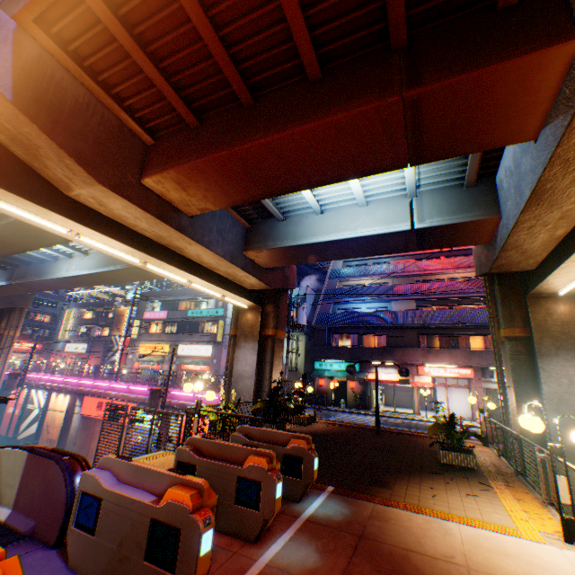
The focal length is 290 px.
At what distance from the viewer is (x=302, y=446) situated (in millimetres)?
6164

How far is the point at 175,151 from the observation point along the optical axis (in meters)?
8.12

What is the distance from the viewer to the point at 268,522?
462 cm

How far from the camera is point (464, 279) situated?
27109 millimetres

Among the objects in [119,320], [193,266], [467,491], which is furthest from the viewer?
[119,320]

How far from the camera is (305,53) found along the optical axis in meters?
6.02

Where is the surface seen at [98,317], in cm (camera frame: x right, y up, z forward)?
(-3301, -525, 5019)

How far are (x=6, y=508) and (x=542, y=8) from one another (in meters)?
11.9

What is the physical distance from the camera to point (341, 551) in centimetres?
434

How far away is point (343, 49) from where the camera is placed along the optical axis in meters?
6.23

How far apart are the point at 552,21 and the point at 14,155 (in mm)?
11155

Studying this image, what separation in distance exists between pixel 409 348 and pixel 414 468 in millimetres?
17052

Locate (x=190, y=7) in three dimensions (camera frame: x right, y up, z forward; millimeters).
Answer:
(-1860, 5339, 5484)

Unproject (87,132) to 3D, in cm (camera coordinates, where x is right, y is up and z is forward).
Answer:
(-494, 383, 711)

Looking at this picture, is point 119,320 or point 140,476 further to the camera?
point 119,320

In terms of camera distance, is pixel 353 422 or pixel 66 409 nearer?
pixel 353 422

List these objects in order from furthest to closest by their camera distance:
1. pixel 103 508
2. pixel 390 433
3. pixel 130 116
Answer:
pixel 390 433
pixel 130 116
pixel 103 508

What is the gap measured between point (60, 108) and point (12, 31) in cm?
139

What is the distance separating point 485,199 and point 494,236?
4.70ft

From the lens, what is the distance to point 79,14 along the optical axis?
6.00m

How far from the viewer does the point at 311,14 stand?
5.61 metres

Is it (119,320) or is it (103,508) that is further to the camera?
(119,320)

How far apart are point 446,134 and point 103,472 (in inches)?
339
